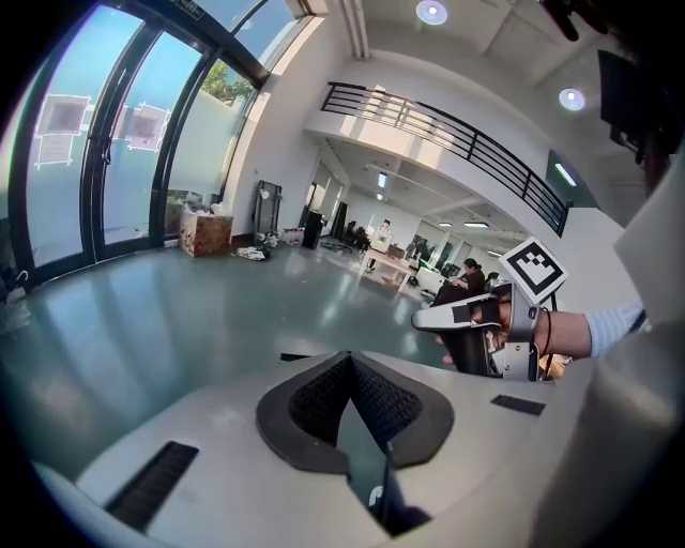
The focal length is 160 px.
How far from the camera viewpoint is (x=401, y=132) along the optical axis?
2230 millimetres

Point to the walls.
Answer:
(290, 118)

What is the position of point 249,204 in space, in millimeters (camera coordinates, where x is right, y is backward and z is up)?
(-1576, -2336, 1141)

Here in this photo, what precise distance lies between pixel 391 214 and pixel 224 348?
6590mm

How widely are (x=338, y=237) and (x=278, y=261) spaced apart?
4.922m

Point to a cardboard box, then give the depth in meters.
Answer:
[206,231], 1.578 meters

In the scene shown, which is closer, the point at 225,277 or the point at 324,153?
the point at 225,277

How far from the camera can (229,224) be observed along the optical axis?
1.917 meters

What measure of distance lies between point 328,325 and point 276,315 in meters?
0.468

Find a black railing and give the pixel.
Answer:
(448, 133)

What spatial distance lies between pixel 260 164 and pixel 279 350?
268.8 cm

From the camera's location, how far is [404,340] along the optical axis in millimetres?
1609

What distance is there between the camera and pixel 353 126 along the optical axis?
7.698 feet

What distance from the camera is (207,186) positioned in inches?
67.50

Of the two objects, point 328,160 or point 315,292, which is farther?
point 328,160

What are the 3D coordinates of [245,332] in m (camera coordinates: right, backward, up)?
(-0.707, -1.007, -0.419)

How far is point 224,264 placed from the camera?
1667 millimetres

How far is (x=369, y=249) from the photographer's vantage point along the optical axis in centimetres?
345.6

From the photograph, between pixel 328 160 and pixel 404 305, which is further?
pixel 328 160

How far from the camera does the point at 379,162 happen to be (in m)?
3.605
